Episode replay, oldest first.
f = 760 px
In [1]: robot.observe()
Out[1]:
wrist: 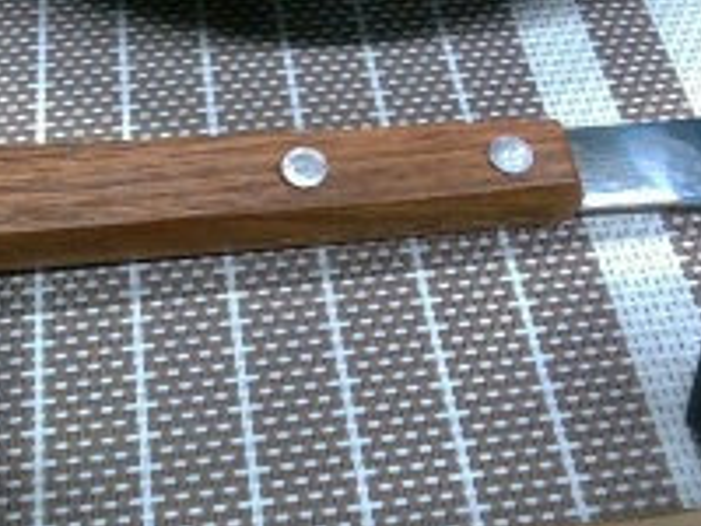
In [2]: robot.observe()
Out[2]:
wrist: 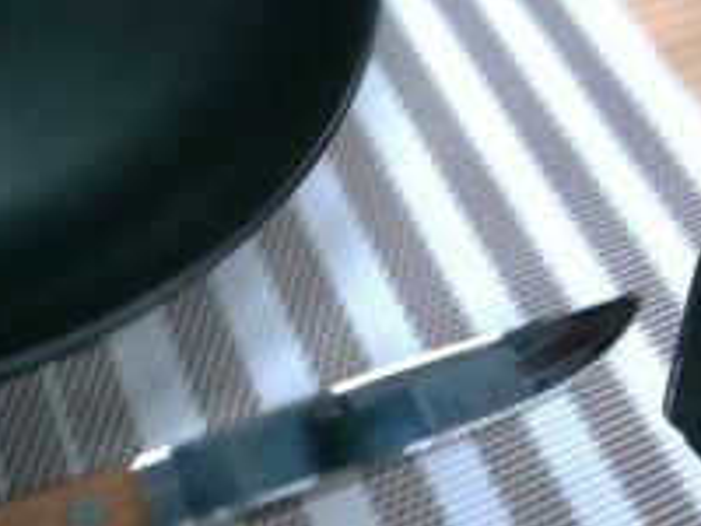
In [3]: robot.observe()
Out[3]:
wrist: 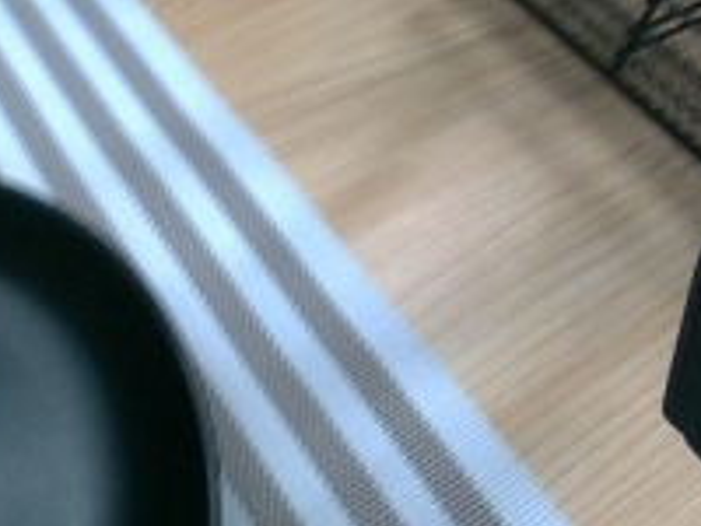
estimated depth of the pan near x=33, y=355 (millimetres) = 207
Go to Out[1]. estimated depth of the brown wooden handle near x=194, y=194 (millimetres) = 94
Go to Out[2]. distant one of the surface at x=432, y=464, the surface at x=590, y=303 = surface at x=590, y=303
